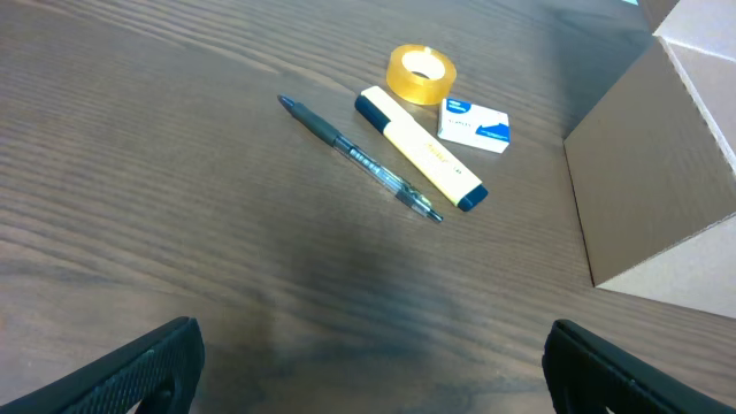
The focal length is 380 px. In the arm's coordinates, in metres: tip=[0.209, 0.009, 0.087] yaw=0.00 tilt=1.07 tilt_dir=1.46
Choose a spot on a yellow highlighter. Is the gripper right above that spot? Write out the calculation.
Yellow highlighter: pixel (438, 165)
Spot straight below the gripper: (324, 395)
Error right in the picture: about 0.064 m
Error up in the picture: about 0.141 m
Picture right, in the arm's axes = (cos(yaw), sin(yaw)) = (cos(0.00), sin(0.00)) = (1.000, 0.000)
Picture up, in the arm's axes = (-sin(yaw), cos(yaw)) = (0.000, 1.000)
Move = error right * picture right + error up * picture up = 0.064 * (1.000, 0.000) + 0.141 * (0.000, 1.000) = (0.064, 0.141) m
Target = tip + move = (0.209, 0.009) + (0.064, 0.141) = (0.273, 0.150) m
Length of the move = sqrt(0.064^2 + 0.141^2) = 0.155 m
Lined up (within 0.02 m)? 0.155 >= 0.02, so no
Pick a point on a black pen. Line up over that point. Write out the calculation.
Black pen: pixel (323, 130)
Spot straight below the gripper: (324, 395)
Error right in the picture: about -0.015 m
Error up in the picture: about 0.161 m
Picture right, in the arm's axes = (cos(yaw), sin(yaw)) = (cos(0.00), sin(0.00)) = (1.000, 0.000)
Picture up, in the arm's axes = (-sin(yaw), cos(yaw)) = (0.000, 1.000)
Move = error right * picture right + error up * picture up = -0.015 * (1.000, 0.000) + 0.161 * (0.000, 1.000) = (-0.015, 0.161) m
Target = tip + move = (0.209, 0.009) + (-0.015, 0.161) = (0.194, 0.170) m
Length of the move = sqrt((-0.015)^2 + 0.161^2) = 0.162 m
Already lined up (within 0.02 m)? 0.162 >= 0.02, so no
